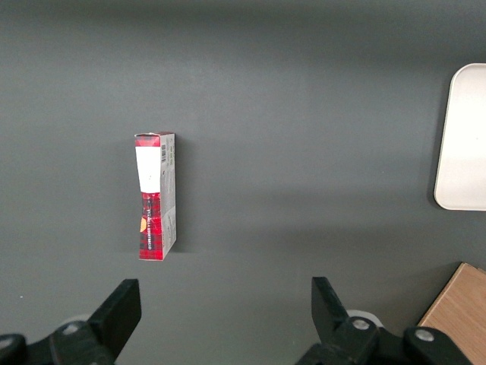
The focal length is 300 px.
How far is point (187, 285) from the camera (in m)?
0.57
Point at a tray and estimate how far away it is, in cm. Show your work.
Pixel: (463, 145)
Edges: (459, 69), (459, 210)
Span in the image = 210 - 69 = 141 px
Actual span ≈ 25.0 cm
Depth = focal length × actual span / span in the image = 300 × 25.0 / 141 = 53.2 cm
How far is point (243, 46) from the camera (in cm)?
49.1
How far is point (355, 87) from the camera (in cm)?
50.5
